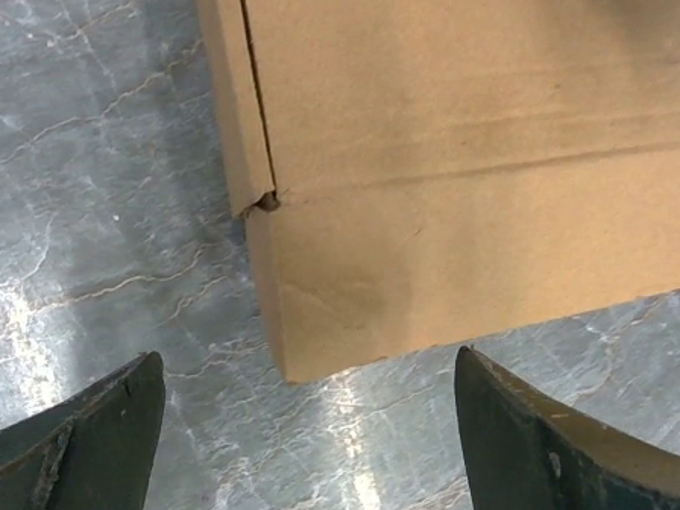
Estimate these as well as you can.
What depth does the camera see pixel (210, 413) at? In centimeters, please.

18.7 centimeters.

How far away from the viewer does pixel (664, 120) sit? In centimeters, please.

17.8 centimeters.

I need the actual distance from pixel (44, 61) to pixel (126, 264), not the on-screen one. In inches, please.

2.5 inches.

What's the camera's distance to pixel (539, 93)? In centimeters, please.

16.5 centimeters.

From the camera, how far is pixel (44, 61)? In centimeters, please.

17.6 centimeters.

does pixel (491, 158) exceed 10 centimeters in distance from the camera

Yes.

